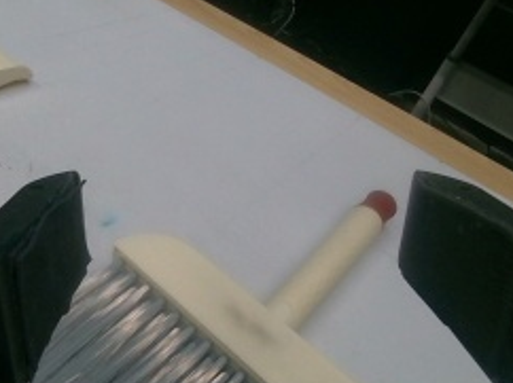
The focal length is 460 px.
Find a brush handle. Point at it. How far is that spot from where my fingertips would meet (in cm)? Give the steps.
Where the fingertips would meet: at (243, 212), depth ≈ 11.2 cm
Brush handle: at (327, 265), depth ≈ 25.2 cm
Ahead = object depth - fingertip depth = 25.2 - 11.2 = 14.0 cm
Right of the fingertips ≈ 5.7 cm
Down from the fingertips ≈ 3.7 cm
Distance = sqrt(ahead^2 + right^2 + down^2) = sqrt(14.0^2 + 5.7^2 + 3.7^2) = 15.6 cm
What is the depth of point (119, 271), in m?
0.219
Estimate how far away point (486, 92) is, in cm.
147.5
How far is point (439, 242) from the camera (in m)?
0.087
